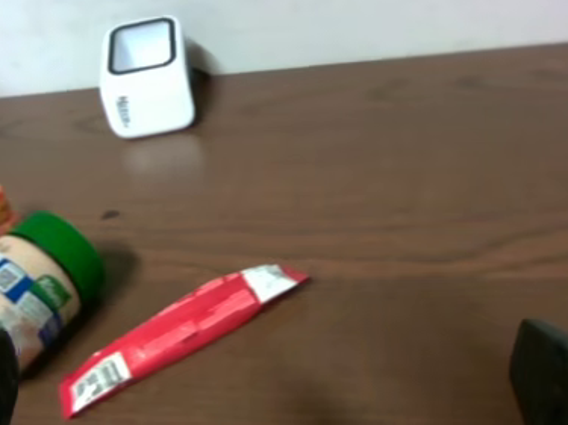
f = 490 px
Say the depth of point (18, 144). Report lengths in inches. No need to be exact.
Roughly 21 in
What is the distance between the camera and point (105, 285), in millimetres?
Roughly 332 mm
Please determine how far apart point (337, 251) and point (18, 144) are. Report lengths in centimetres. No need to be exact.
Roughly 39 cm
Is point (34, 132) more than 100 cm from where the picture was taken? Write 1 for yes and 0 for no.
0
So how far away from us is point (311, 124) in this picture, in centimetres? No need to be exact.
Roughly 47 cm
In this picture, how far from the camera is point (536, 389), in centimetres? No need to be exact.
Roughly 9 cm
